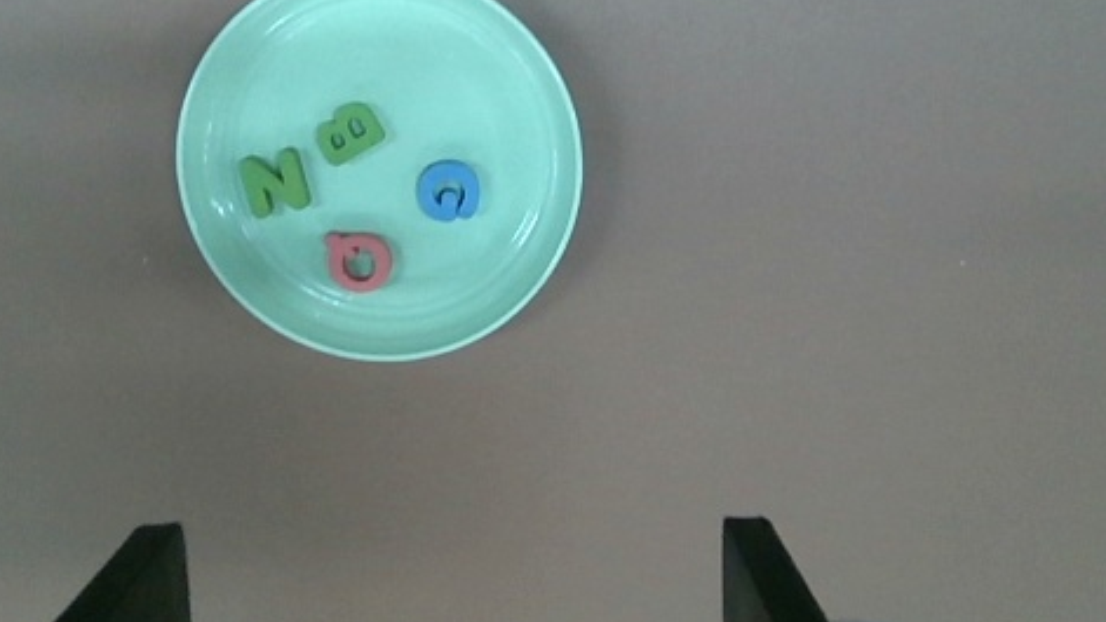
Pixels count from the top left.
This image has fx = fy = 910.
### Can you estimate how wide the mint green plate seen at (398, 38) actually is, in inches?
7.8 inches.

